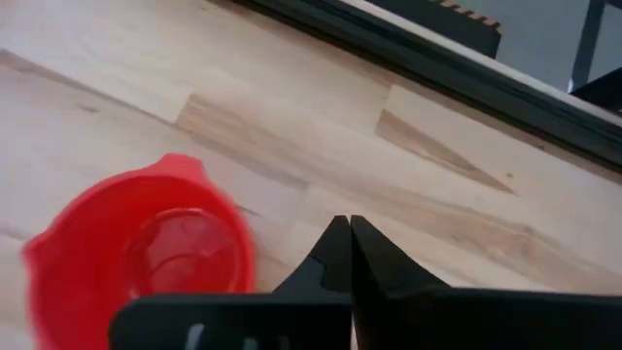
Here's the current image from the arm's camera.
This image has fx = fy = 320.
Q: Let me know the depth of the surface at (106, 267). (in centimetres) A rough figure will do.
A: 15
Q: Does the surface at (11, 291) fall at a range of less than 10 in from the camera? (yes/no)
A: yes
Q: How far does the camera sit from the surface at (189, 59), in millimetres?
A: 200
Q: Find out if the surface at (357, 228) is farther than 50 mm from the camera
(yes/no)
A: yes
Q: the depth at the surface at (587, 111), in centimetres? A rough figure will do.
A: 21
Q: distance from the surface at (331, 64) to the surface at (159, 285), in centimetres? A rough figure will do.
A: 17
